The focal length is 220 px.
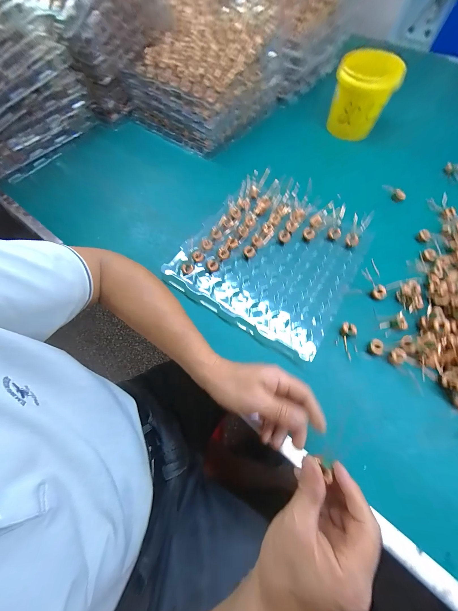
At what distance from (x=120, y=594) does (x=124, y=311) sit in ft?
1.15

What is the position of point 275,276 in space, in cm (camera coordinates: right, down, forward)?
(8.3, -5.2, 38.4)

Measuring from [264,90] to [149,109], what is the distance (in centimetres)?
29.2

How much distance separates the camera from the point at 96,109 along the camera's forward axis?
57.9 cm

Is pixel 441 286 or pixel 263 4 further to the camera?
pixel 263 4

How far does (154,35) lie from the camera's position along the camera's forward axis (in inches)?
20.17

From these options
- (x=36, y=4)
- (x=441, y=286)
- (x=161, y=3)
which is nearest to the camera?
(x=441, y=286)

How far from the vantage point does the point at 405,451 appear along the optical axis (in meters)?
0.28

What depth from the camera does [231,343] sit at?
14.45 inches

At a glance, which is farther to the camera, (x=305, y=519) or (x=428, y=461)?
(x=428, y=461)

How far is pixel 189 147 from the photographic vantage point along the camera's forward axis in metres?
0.54

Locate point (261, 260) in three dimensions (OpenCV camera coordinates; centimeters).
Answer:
(6.1, -8.4, 40.2)

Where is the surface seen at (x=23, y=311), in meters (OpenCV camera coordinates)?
(-0.209, 0.006, 0.220)

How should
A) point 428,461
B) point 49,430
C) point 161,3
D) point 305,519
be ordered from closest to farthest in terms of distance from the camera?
1. point 305,519
2. point 49,430
3. point 428,461
4. point 161,3

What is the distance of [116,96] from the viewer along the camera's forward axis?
1.867 feet

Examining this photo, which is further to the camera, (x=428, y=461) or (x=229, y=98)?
(x=229, y=98)

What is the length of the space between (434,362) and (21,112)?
906mm

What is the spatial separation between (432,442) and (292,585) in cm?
24.3

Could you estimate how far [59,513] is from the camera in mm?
197

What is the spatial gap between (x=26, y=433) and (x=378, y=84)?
2.583 feet

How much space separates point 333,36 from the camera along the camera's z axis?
0.58 m

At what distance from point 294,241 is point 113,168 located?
0.53m

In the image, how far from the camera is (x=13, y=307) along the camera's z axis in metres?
0.21
